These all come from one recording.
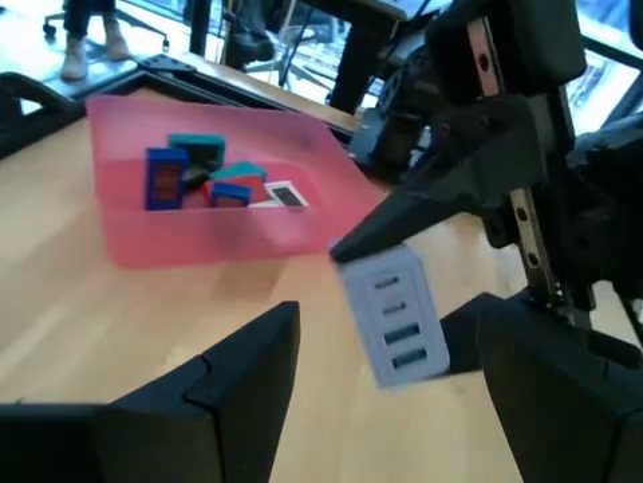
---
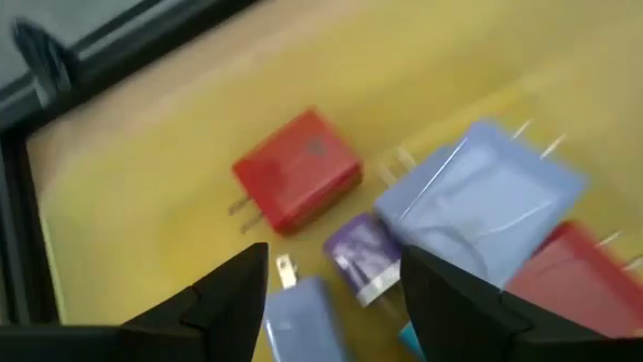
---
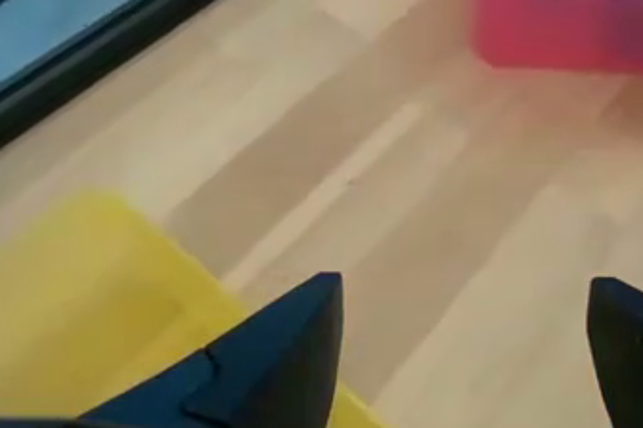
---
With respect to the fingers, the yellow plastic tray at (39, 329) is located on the left.
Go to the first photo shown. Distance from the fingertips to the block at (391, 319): 3.7 cm.
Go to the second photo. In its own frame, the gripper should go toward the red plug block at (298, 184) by 1.2 cm to the left and 0.1 cm up.
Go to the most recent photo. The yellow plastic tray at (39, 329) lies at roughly 27.4 cm from the camera.
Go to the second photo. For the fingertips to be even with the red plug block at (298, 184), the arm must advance 7.1 cm.
